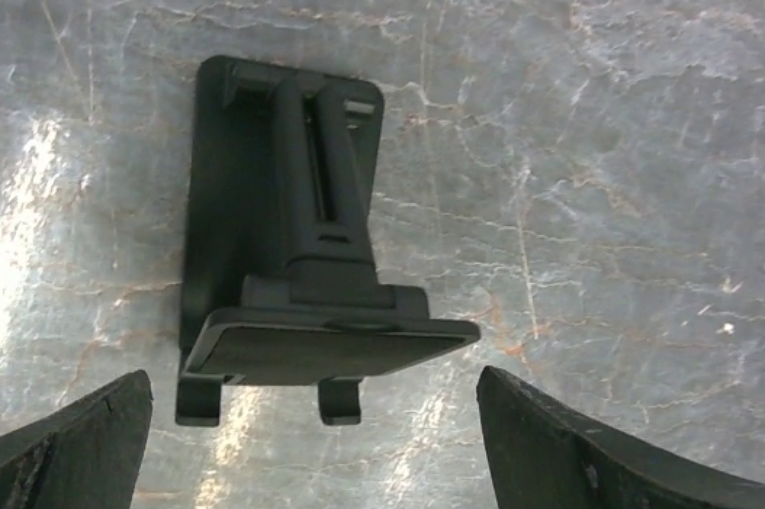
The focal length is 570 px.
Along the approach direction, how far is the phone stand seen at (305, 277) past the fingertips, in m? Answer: About 0.018 m.
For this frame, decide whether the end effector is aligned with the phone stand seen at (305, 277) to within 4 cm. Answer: Yes.
